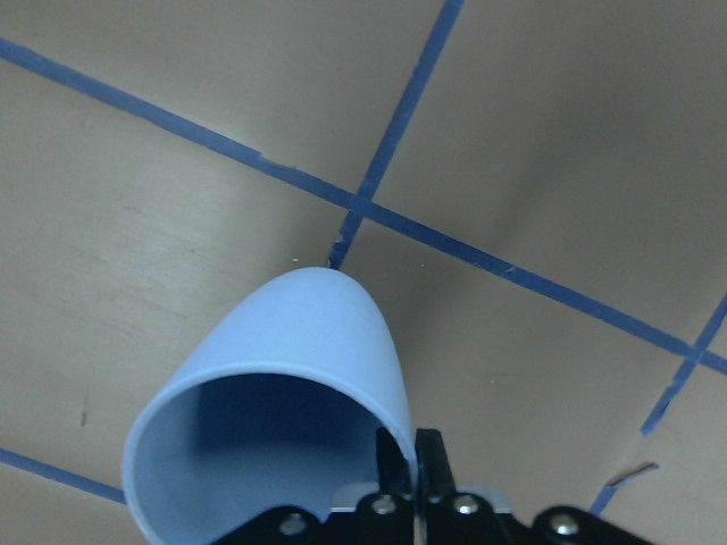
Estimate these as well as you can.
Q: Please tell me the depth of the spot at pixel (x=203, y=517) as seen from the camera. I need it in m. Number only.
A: 0.163
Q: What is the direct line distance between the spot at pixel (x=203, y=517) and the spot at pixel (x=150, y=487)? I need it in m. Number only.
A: 0.022
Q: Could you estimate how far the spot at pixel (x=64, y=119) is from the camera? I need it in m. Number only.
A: 0.292
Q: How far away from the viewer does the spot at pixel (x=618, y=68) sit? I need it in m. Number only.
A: 0.298
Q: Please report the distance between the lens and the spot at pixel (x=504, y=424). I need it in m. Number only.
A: 0.348
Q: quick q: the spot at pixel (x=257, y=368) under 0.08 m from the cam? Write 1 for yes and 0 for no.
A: 0
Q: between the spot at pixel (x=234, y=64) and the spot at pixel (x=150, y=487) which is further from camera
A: spot at pixel (x=234, y=64)
